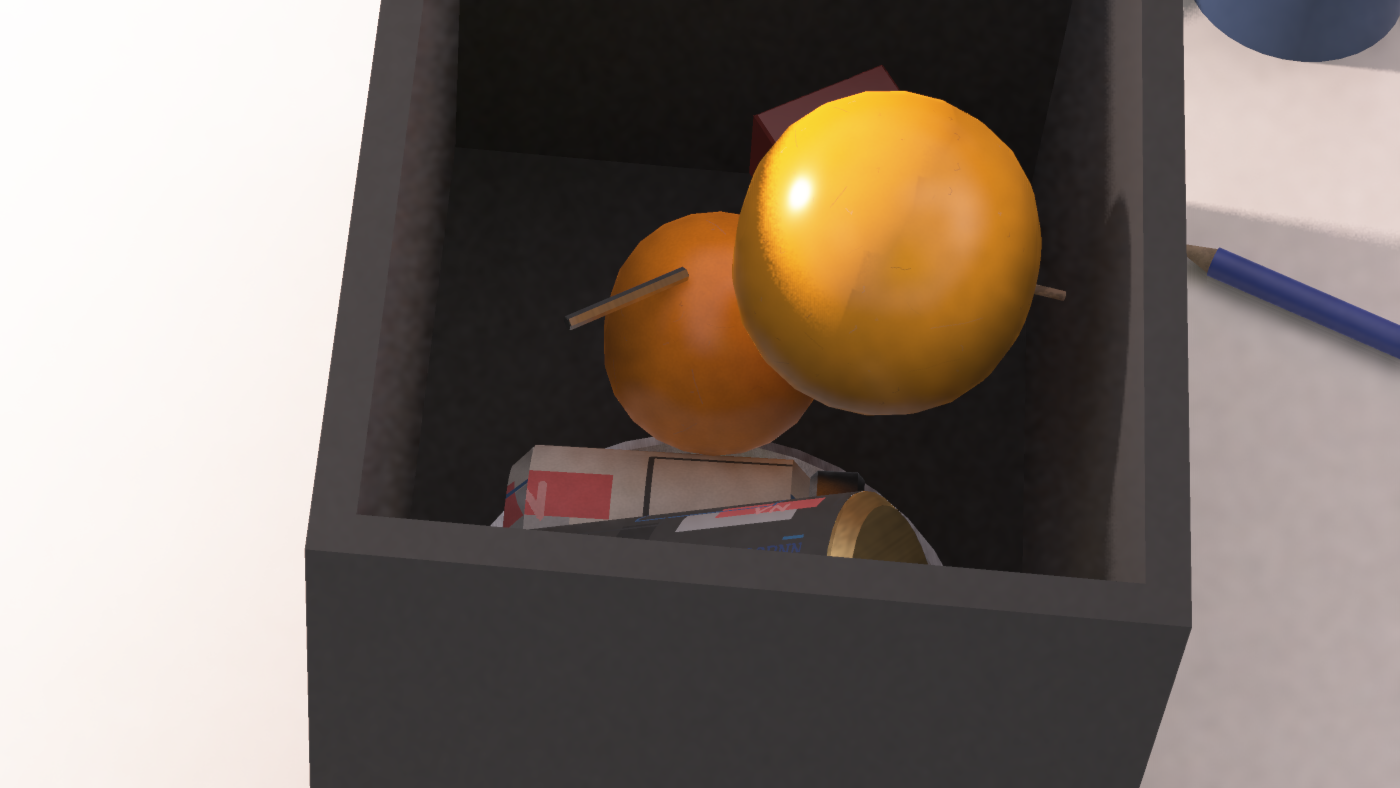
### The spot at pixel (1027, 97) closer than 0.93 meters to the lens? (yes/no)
No.

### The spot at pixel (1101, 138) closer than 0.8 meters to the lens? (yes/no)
No.

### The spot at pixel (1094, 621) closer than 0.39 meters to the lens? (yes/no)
No.

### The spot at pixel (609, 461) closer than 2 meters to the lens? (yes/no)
Yes.

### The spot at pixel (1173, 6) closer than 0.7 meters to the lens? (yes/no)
No.

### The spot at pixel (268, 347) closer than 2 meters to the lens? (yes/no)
Yes.

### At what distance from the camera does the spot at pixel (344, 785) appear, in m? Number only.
0.974

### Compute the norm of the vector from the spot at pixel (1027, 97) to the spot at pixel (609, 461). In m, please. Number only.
0.199

